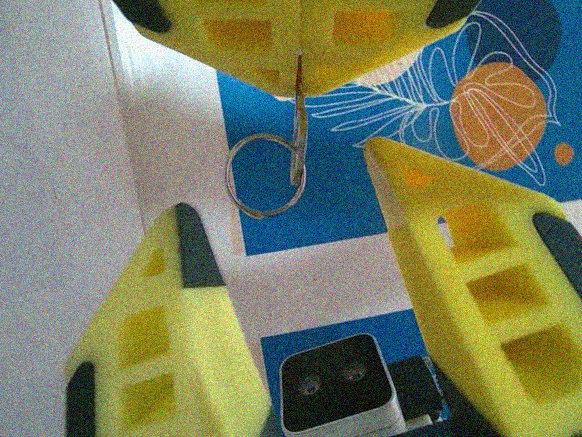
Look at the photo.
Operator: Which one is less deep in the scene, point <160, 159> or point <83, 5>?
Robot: point <83, 5>
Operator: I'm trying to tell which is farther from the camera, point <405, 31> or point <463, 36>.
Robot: point <463, 36>
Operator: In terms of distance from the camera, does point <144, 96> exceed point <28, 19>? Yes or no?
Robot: Yes
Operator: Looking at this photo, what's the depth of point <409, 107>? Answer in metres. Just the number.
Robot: 0.604
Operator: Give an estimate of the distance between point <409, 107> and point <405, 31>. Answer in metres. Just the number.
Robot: 0.576
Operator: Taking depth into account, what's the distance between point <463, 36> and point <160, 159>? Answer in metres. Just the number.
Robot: 0.446
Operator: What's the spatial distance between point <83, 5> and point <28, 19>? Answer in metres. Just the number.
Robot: 0.154
